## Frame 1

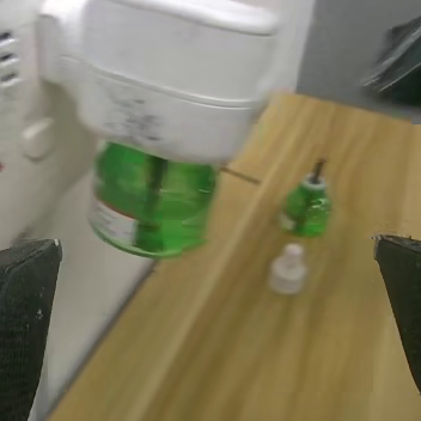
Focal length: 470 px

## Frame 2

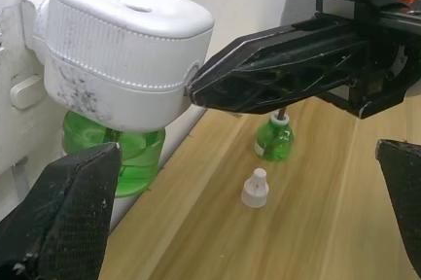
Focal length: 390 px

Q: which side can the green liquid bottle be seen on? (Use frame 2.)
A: Left
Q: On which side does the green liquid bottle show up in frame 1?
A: Right
